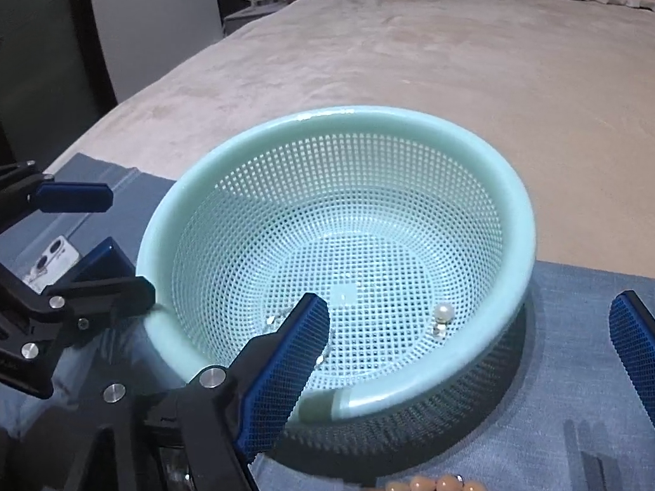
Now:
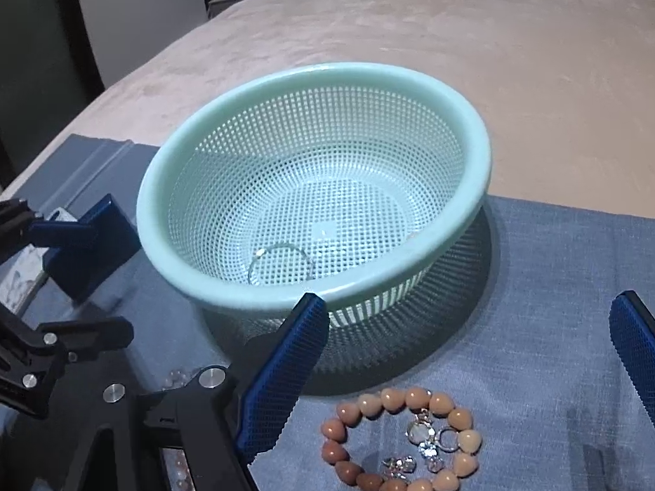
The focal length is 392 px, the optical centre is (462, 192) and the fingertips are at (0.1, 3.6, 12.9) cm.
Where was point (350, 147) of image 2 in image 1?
[371, 198]
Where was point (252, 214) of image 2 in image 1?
[265, 270]
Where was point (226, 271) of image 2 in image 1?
[238, 334]
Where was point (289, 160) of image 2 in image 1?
[305, 210]
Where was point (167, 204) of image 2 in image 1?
[173, 255]
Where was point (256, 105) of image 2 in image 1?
[270, 151]
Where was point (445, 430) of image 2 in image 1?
out of view
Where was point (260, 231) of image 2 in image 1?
[273, 290]
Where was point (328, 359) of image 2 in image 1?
[351, 440]
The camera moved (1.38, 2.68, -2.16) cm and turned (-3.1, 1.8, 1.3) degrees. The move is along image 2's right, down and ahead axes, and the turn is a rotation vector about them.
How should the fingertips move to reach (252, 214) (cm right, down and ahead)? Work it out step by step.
Match in image 1: (265, 270)
Lens distortion: too large to triangulate
Depth ≈ 25.7 cm
Right of the camera ≈ -15.4 cm
Down from the camera ≈ 1.6 cm
From the fingertips = (right, down, depth) - fingertips = (-15.4, 1.6, 25.7) - (0.1, 3.6, 12.9) = (-15.5, -2.0, 12.8) cm
Between the fingers? no
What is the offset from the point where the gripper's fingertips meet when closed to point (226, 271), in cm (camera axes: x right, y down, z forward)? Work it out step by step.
Match in image 1: (238, 334)
Lens distortion: too large to triangulate
Depth ≈ 21.4 cm
Right of the camera ≈ -15.1 cm
Down from the camera ≈ 5.0 cm
From the fingertips = (right, down, depth) - fingertips = (-15.1, 5.0, 21.4) - (0.1, 3.6, 12.9) = (-15.2, 1.4, 8.5) cm
Between the fingers? no
